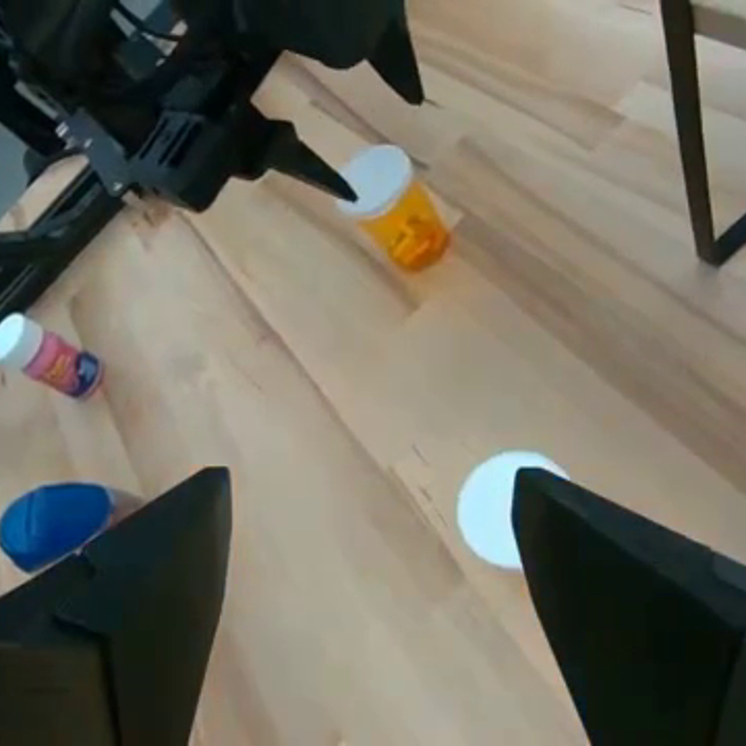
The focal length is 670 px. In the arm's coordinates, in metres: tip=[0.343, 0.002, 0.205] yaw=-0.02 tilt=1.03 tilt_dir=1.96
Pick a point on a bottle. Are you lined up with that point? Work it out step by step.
Bottle: at (27, 349)
Where the gripper would land if it went straight down: (643, 661)
Gap right in the image ≈ -0.349 m
Gap up in the image ≈ 0.224 m
Image right, in the arm's axes = (cos(yaw), sin(yaw)) = (cos(-0.02), sin(-0.02)) = (1.000, -0.020)
Image up, in the arm's axes = (-sin(yaw), cos(yaw)) = (0.020, 1.000)
Move = gap right × image right + gap up × image up = -0.349 × (1.000, -0.020) + 0.224 × (0.020, 1.000) = (-0.345, 0.231) m
New position = tip + move = (0.343, 0.002) + (-0.345, 0.231) = (-0.002, 0.233) m
Distance to move = √((-0.345)² + 0.231²) = 0.415 m
Lined up (within 0.02 m)? 0.415 ≥ 0.02, so no
